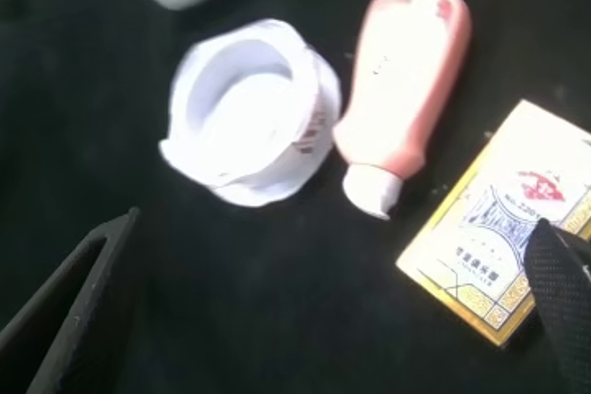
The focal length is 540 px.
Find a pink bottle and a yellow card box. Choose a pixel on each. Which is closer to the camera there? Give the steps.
Pink bottle: pixel (415, 38), depth ≈ 25.7 cm
Yellow card box: pixel (550, 173), depth ≈ 22.9 cm
Compare the depths: 22.9 < 25.7
Closer to the camera: yellow card box
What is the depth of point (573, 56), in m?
0.25
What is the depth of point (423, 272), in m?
0.25
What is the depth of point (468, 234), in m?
0.24
